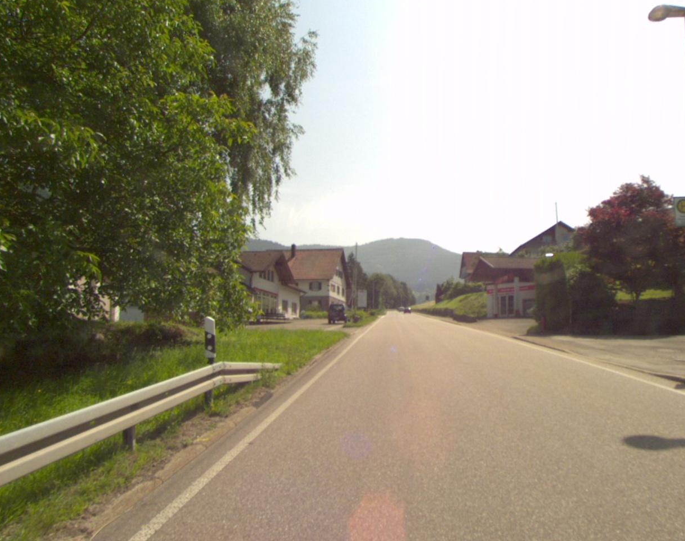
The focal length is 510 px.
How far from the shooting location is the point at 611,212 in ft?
74.0

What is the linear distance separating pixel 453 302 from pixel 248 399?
6232cm

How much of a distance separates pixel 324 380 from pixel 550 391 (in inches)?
184

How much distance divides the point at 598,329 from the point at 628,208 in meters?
6.63

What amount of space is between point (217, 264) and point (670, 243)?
2279cm

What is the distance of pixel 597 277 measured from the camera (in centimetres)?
2469

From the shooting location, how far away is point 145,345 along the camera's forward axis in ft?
48.7

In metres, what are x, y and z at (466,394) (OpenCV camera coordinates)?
(2.20, 2.17, 8.56)

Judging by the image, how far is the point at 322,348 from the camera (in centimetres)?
1546

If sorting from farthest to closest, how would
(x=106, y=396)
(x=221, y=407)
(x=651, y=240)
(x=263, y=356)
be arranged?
1. (x=651, y=240)
2. (x=263, y=356)
3. (x=106, y=396)
4. (x=221, y=407)

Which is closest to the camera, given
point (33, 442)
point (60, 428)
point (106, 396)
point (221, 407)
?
point (33, 442)

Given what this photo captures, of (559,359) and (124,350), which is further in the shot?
(124,350)

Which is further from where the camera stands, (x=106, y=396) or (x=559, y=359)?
(x=559, y=359)

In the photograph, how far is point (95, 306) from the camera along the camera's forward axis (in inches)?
388

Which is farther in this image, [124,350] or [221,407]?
[124,350]

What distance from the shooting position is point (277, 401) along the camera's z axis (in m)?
8.83

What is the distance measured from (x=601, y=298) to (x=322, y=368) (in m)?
16.8

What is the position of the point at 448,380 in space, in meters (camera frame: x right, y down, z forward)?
(2.23, 2.26, 10.17)

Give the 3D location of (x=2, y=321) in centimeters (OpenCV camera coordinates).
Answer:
(-364, 58, 613)

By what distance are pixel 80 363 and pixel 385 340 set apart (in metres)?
11.5

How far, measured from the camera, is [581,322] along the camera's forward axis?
75.1 feet

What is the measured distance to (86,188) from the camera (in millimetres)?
7915

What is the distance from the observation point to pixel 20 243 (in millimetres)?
7035
